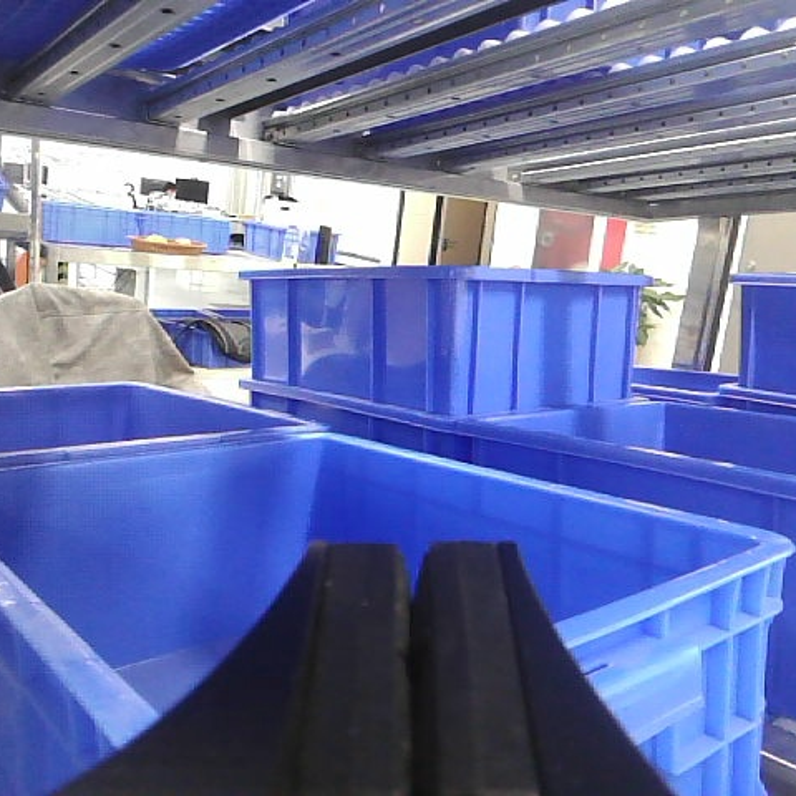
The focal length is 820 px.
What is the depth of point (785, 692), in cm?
55.4
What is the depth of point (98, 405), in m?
1.063
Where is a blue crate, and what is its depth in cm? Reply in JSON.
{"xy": [445, 340], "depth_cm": 81.9}
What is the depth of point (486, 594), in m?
0.100
